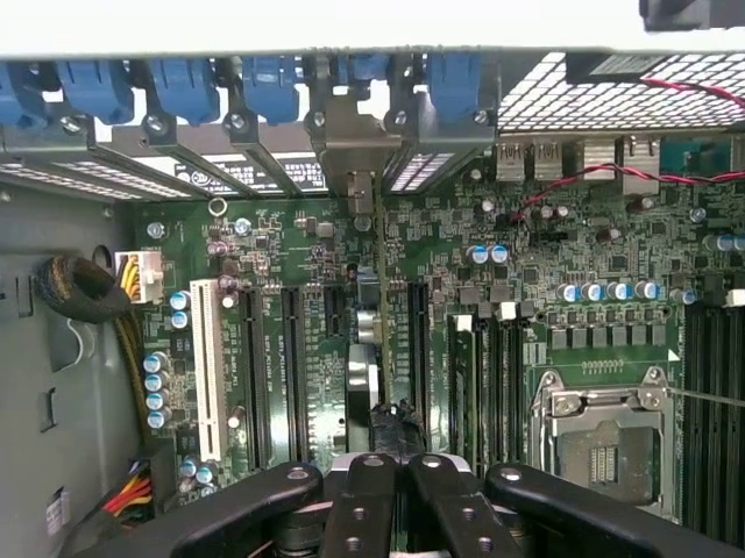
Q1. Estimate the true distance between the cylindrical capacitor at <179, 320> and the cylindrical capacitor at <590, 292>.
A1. 7.9 inches

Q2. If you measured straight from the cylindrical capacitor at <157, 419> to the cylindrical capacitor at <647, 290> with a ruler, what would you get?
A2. 9.7 inches

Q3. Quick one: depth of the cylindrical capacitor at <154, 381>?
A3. 8.5 inches

